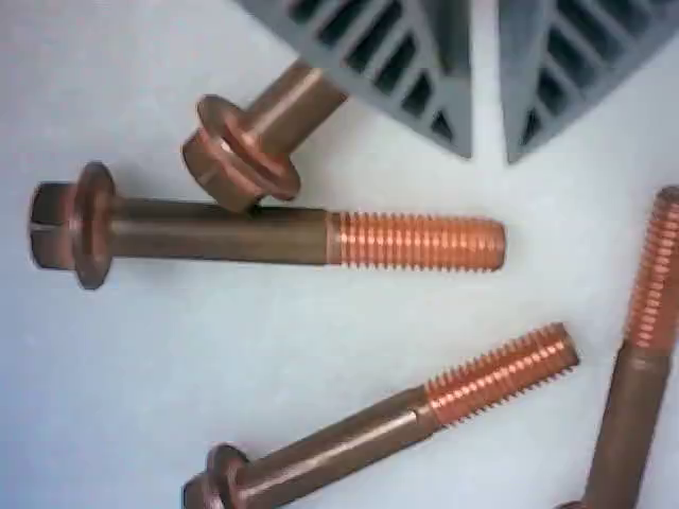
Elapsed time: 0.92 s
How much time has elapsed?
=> The elapsed time is 0.92 s.
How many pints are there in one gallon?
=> Eight pints
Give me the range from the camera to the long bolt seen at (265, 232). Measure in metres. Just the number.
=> 0.174
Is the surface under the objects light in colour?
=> Yes, the surface is a pale whitish colour.
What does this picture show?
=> Several copper-coloured flanged bolts lie on a pale surface, with two grey ribbed gripper fingers reaching in from the top.
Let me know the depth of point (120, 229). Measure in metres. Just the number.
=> 0.171
